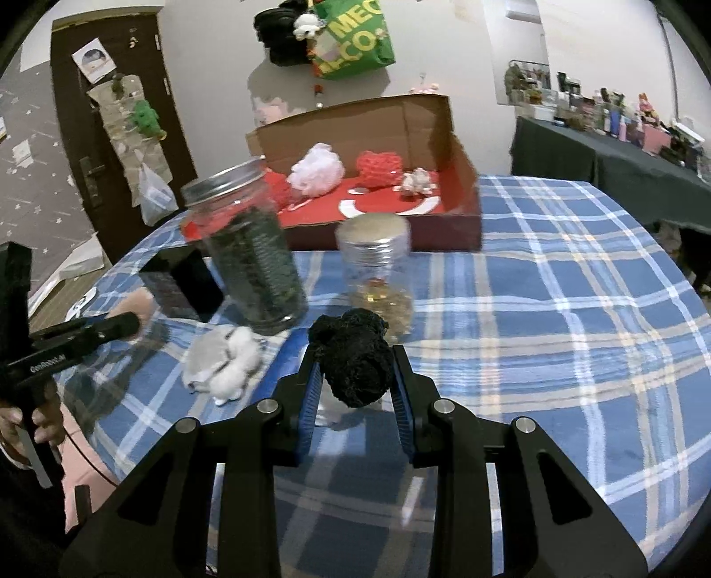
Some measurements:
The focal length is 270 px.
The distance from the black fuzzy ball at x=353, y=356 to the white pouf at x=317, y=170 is 359 mm.
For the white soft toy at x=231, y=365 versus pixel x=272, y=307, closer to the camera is the white soft toy at x=231, y=365.
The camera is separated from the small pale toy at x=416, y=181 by 329 mm.
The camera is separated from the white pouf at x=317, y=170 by 389 mm.
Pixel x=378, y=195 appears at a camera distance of 387 mm.
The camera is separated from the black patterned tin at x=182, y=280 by 208 mm.
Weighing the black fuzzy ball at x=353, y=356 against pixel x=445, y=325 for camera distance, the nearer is the black fuzzy ball at x=353, y=356.
